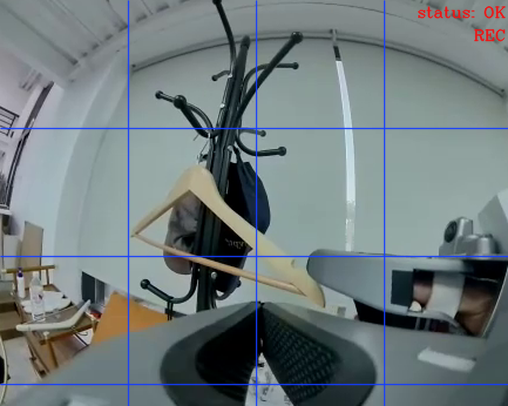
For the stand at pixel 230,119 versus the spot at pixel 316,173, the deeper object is the spot at pixel 316,173.
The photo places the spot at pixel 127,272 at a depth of 87.1 cm.
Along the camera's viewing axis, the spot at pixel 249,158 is 86.3 cm out.
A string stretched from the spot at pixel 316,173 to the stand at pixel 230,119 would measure 53.9 cm.
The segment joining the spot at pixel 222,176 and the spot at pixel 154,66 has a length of 174.4 cm.
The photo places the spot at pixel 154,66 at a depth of 128.5 cm.
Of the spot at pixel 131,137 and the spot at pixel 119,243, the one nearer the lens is the spot at pixel 119,243.
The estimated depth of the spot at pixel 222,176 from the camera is 33.3 cm.
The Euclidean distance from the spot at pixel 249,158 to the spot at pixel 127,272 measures 95.4 cm.
